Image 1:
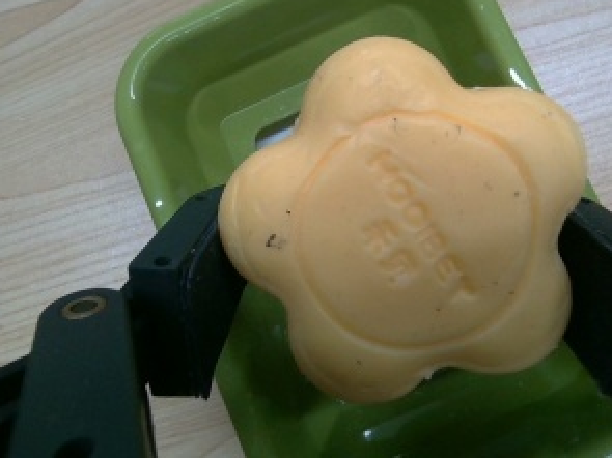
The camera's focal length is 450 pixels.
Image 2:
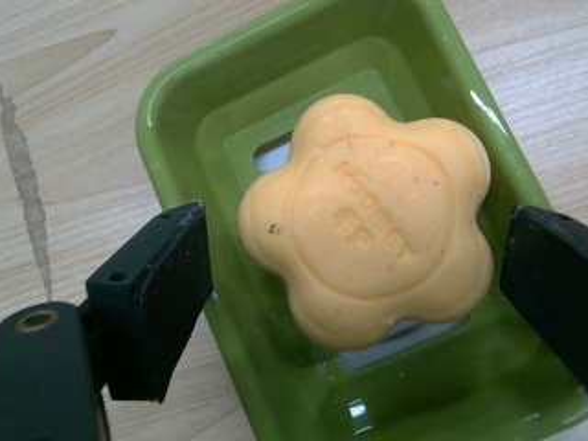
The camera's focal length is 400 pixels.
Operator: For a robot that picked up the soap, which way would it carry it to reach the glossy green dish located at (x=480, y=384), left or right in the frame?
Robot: Right
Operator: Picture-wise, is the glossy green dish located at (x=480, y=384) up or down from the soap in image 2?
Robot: Down
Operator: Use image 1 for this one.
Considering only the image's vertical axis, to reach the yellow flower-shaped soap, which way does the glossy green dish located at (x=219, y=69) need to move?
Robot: Down
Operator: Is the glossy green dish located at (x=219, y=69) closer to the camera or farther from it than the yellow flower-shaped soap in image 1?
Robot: Farther
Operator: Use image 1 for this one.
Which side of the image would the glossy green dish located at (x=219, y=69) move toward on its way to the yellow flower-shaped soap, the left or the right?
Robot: Right
